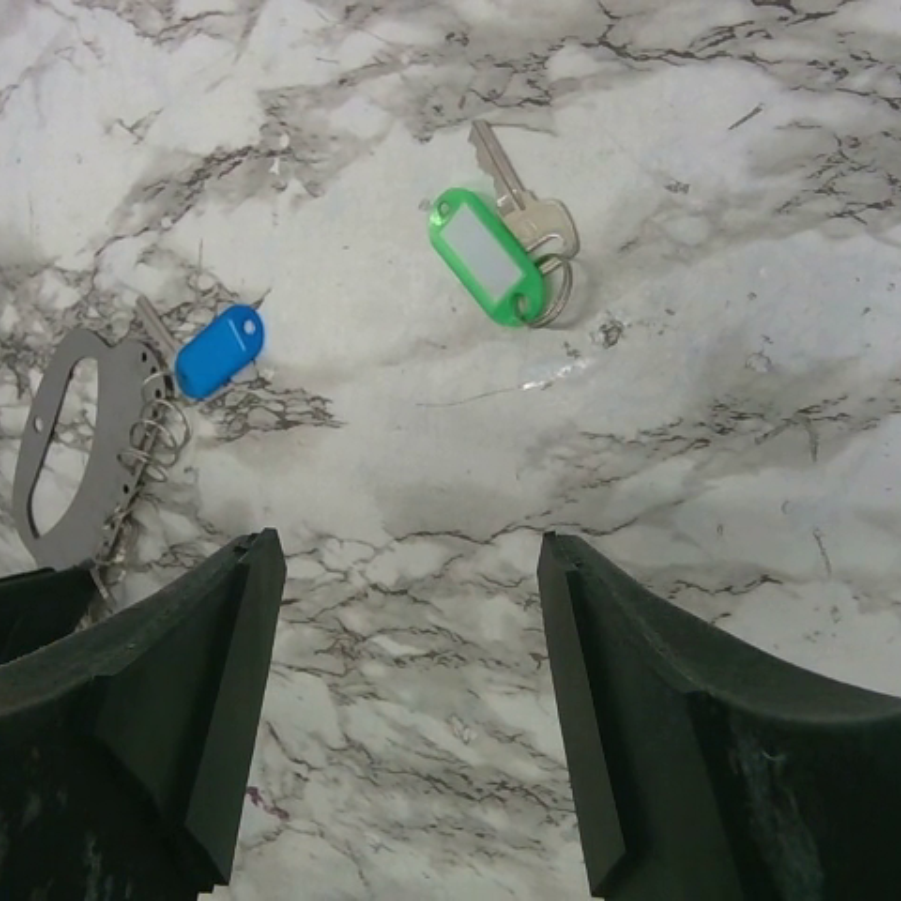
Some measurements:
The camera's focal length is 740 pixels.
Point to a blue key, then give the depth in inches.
x=220, y=350, 11 in
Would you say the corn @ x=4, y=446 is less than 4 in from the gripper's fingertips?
The camera can't see the corn from here.
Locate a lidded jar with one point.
I can't find the lidded jar in this picture.
